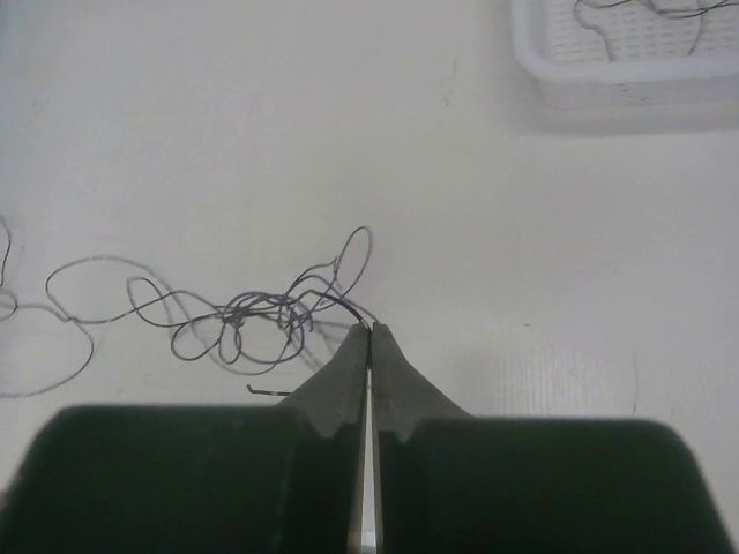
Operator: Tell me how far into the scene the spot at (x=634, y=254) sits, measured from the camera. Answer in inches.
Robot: The spot at (x=634, y=254) sits about 16.5 in away.
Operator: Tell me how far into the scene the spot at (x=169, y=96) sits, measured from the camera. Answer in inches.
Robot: The spot at (x=169, y=96) sits about 22.0 in away.
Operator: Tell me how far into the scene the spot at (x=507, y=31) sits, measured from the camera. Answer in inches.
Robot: The spot at (x=507, y=31) sits about 19.4 in away.
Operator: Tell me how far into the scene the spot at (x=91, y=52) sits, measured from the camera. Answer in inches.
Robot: The spot at (x=91, y=52) sits about 23.8 in away.
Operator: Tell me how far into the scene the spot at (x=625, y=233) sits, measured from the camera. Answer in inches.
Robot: The spot at (x=625, y=233) sits about 16.7 in away.
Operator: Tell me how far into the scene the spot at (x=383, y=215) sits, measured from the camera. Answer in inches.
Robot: The spot at (x=383, y=215) sits about 18.4 in away.
